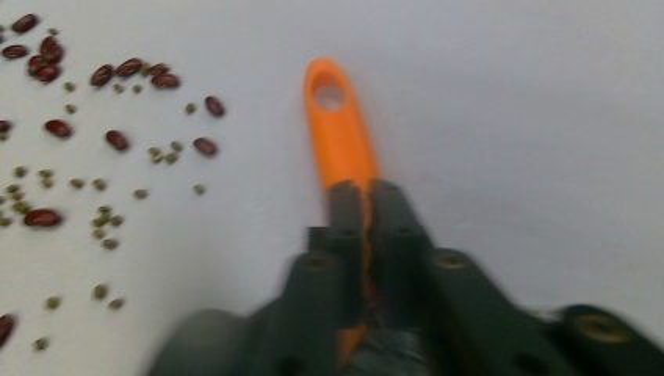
range delta pixel x=594, y=30 minus pixel x=542, y=265 - 4 centimeters
pixel x=401, y=284 to pixel x=96, y=185 straight line - 15 centimeters
pixel x=96, y=185/pixel x=379, y=231 closer to camera - Pixel x=379, y=231
pixel x=396, y=351 camera range - 8 centimeters
pixel x=401, y=284 depth - 8 centimeters
estimated 3D distance, pixel x=583, y=173 to pixel x=594, y=30 - 8 centimeters
range to pixel x=583, y=173 - 14 centimeters
Distance (pixel x=396, y=351, pixel x=379, y=231) - 3 centimeters
